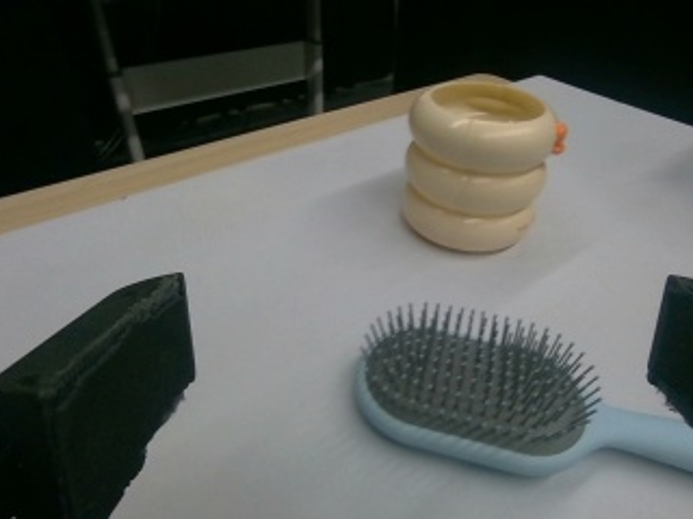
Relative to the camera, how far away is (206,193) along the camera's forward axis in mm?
404

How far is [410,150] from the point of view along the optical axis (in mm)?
338

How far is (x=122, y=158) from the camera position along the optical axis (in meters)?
1.696

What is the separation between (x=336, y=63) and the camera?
7.236 feet

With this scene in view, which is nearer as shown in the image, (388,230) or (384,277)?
(384,277)

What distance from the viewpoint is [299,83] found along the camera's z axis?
228.4cm

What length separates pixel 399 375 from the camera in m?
0.231

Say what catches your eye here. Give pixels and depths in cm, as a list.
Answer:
- holder (481, 163): 29.5 cm

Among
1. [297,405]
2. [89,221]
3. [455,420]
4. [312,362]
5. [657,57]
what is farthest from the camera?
[657,57]

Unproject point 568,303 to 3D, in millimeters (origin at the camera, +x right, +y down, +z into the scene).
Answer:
(150, 30, 307)

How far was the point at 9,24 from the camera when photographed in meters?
1.203

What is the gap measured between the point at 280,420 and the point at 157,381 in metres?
0.173

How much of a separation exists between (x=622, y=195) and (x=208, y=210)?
0.367 metres

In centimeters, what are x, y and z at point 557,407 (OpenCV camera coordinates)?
(10.0, 7.1, 21.6)

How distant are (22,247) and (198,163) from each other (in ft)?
0.615

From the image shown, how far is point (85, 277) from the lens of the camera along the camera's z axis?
321mm

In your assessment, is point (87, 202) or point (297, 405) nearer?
point (297, 405)

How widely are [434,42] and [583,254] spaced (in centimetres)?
143.8
